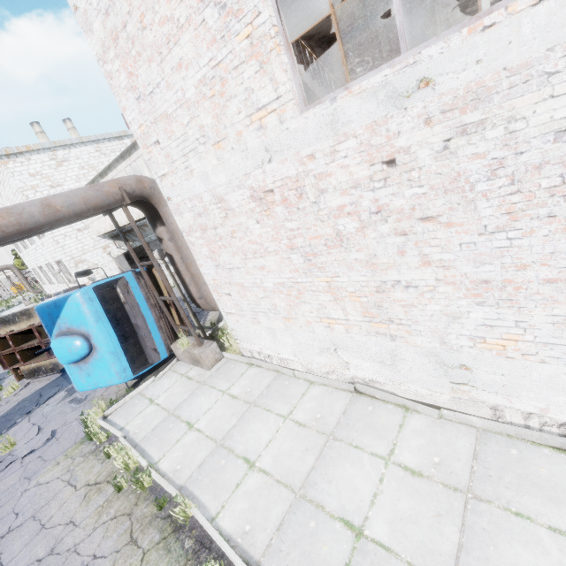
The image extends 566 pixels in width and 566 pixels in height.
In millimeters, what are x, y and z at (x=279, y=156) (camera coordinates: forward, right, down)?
(4121, -58, -1835)

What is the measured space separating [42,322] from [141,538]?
6.21m

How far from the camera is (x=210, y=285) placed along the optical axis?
23.5ft

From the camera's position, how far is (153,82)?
4.86 m

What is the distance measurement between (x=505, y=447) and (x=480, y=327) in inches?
67.8

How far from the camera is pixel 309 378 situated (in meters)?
6.18

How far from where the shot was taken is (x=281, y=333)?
6332mm

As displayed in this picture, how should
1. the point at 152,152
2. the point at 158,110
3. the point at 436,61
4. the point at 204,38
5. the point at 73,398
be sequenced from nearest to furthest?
1. the point at 436,61
2. the point at 204,38
3. the point at 158,110
4. the point at 152,152
5. the point at 73,398

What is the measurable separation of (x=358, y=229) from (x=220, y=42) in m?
3.11

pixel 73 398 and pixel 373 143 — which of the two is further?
pixel 73 398

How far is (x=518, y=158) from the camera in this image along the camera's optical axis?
8.59 ft

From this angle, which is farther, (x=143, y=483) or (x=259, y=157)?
(x=143, y=483)

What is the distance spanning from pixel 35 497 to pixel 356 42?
52.6 feet

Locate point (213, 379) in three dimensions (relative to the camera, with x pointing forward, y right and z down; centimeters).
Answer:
(751, -184, 257)

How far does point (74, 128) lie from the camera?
71562mm

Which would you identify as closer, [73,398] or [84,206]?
[84,206]

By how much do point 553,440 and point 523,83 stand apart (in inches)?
162

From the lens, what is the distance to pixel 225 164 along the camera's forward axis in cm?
481

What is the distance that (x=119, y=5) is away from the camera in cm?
447

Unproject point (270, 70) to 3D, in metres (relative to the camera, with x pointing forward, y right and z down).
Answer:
(3.57, -0.16, -2.69)

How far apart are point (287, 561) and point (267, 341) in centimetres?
394

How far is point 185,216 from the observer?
20.6 feet

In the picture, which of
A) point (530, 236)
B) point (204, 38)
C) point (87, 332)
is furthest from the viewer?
point (87, 332)
